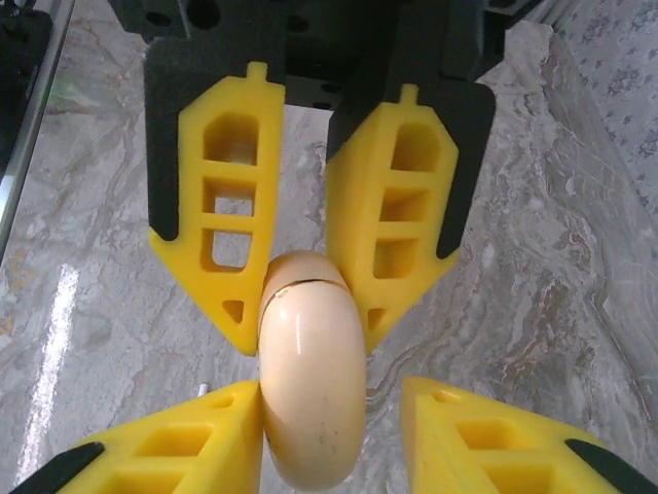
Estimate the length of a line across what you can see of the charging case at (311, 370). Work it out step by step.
Actual size ≈ 2.1 cm
Edges: (259, 370), (365, 370)
Size in pixels = 365 - 259 = 106 px
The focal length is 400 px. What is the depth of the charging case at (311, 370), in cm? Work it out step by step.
Depth = focal length · actual size / size in pixels = 400 · 2.1 / 106 = 7.9 cm
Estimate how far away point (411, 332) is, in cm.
37.1
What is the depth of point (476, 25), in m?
0.075
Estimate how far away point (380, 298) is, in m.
0.092
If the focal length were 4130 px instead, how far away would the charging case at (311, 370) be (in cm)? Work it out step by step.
Depth = focal length · actual size / size in pixels = 4130 · 2.1 / 106 = 81.8 cm
